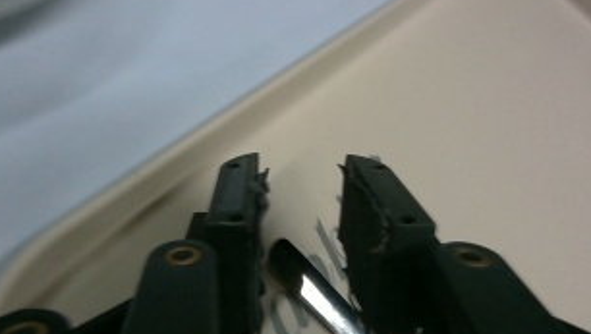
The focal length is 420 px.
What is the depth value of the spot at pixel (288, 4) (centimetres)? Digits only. 17.8
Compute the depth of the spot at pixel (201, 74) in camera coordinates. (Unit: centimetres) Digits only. 13.9
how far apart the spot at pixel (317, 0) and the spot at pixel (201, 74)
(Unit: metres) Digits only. 0.077
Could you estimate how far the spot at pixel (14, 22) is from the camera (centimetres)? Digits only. 11.8
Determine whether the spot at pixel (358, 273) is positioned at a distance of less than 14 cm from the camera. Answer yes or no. yes
